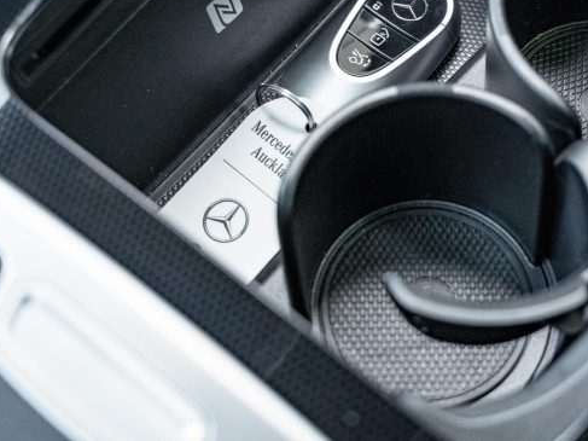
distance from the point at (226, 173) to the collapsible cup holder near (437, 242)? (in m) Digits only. 0.084
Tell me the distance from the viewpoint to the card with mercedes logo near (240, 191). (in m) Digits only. 0.664
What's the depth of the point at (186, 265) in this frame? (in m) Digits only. 0.576
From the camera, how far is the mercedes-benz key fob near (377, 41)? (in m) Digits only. 0.689
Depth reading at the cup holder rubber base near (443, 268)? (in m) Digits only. 0.627
